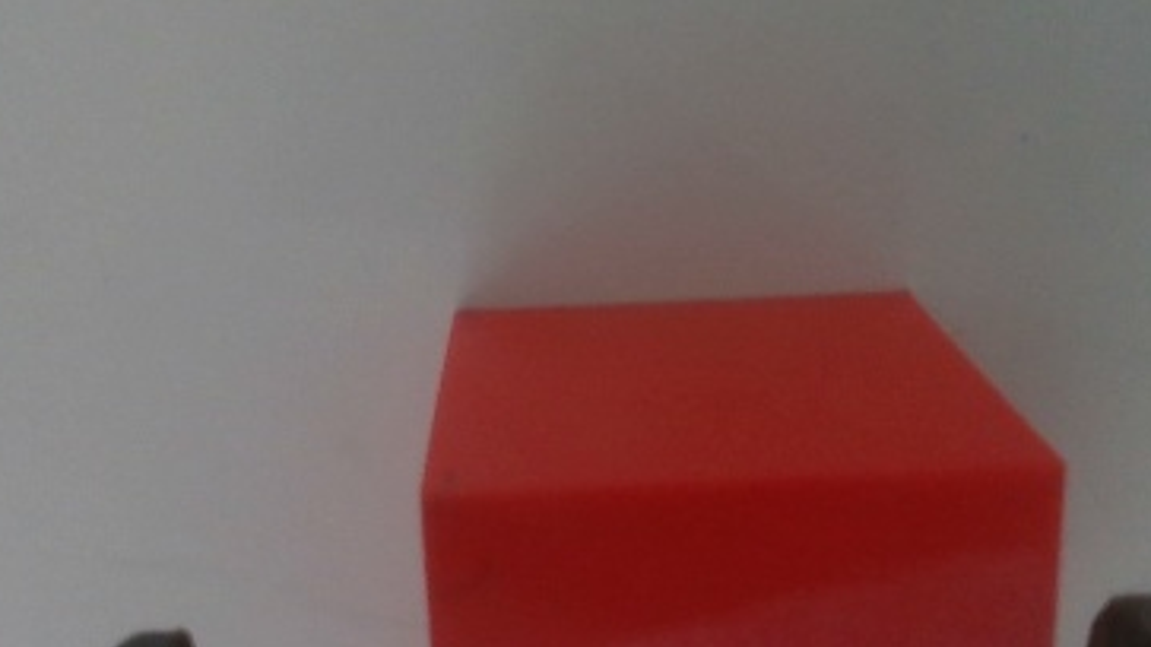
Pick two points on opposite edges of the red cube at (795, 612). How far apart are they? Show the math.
Actual span ≈ 5.3 cm
Edge pixels: (429, 612), (1054, 612)
Span in pixels = 1054 − 429 = 625 px
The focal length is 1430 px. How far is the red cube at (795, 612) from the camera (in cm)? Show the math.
Distance from the camera = focal length × actual span / span in pixels = 1430 × 5.3 / 625 = 12.1 cm
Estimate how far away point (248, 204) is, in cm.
15.6
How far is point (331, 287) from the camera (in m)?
0.159
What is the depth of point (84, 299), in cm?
15.8
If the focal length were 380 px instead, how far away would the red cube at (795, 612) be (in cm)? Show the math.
Distance from the camera = focal length × actual span / span in pixels = 380 × 5.3 / 625 = 3.2 cm
